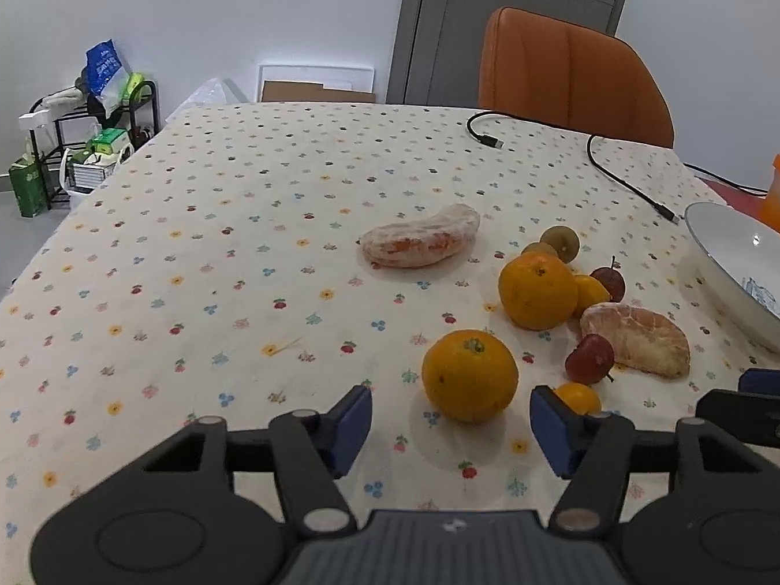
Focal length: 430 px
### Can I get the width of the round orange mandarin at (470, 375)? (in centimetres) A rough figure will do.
4 centimetres

